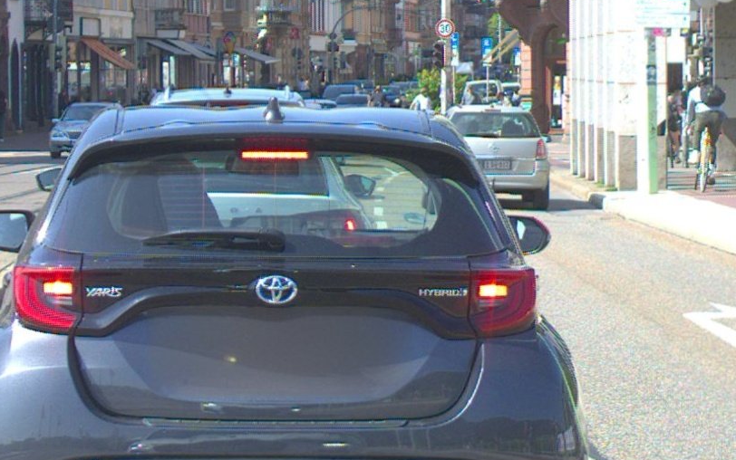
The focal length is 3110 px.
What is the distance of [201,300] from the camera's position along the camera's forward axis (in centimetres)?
833

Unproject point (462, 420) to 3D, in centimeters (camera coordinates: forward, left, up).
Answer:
(841, -26, -51)

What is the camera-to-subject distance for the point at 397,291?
839cm

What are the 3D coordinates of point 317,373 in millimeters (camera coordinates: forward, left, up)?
(8449, 137, -387)

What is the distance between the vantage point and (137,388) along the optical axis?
8373 mm

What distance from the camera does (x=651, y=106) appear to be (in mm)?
47465

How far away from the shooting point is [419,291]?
27.5ft

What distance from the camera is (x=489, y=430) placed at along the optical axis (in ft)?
27.3

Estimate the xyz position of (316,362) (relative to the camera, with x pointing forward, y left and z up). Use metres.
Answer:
(8.44, 0.14, -0.36)

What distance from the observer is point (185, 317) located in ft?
27.4

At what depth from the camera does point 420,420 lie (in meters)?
8.39

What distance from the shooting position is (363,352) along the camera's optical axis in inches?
332
